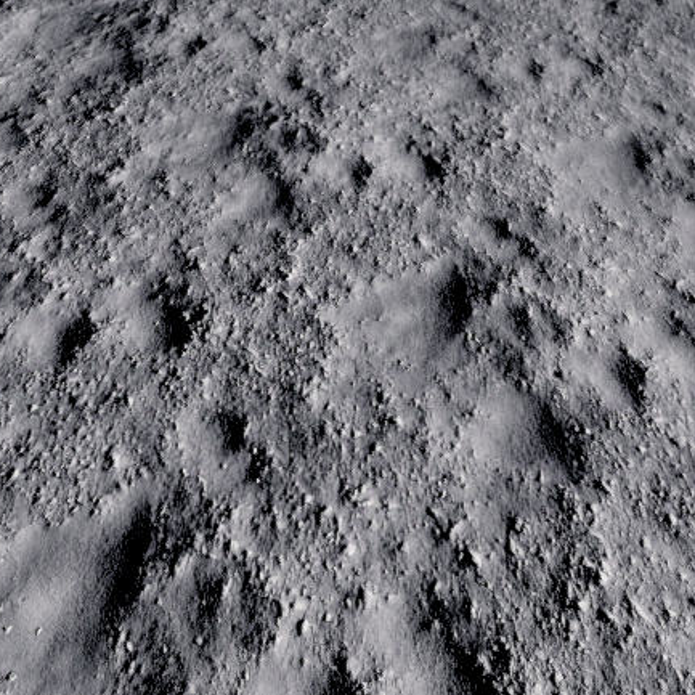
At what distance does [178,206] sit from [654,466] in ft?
19.5

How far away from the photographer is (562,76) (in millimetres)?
8359

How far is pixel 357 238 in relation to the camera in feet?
20.5

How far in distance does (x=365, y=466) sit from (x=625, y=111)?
7.15m

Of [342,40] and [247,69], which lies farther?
[342,40]

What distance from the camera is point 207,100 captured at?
7505mm

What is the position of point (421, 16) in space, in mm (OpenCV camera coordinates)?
(1398, -6276, 9150)

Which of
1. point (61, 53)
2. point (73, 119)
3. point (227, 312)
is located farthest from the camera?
point (61, 53)

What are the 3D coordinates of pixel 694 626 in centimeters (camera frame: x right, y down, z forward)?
(274, 218, 439)

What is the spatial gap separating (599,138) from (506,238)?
109 inches

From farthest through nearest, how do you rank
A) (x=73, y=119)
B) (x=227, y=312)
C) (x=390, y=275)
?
1. (x=73, y=119)
2. (x=390, y=275)
3. (x=227, y=312)

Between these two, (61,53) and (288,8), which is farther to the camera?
(288,8)

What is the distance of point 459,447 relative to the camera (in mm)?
5003

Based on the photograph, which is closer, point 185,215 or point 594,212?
point 185,215

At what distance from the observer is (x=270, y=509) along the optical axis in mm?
4614

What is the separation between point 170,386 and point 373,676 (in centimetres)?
301

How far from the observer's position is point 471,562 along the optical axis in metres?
4.51

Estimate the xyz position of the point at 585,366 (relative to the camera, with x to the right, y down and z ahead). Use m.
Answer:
(2.50, 0.17, 5.53)

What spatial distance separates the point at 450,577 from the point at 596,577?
1219 millimetres

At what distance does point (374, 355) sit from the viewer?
17.8ft

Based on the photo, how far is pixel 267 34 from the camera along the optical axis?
8.53m

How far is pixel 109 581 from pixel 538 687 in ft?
11.1

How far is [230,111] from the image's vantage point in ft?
24.3
